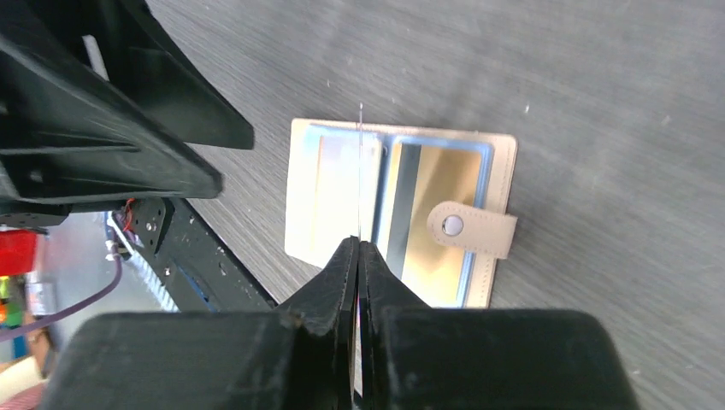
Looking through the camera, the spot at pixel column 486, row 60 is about 19.6 cm away.
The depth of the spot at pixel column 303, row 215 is 27.2 cm.
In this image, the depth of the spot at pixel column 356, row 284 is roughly 10.1 cm.
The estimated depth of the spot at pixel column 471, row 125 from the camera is 20.2 cm.
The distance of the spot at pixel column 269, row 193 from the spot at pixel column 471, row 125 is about 17.3 cm.
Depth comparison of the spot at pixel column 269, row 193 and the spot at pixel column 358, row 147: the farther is the spot at pixel column 269, row 193.
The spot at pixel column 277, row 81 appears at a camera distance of 29.0 cm.
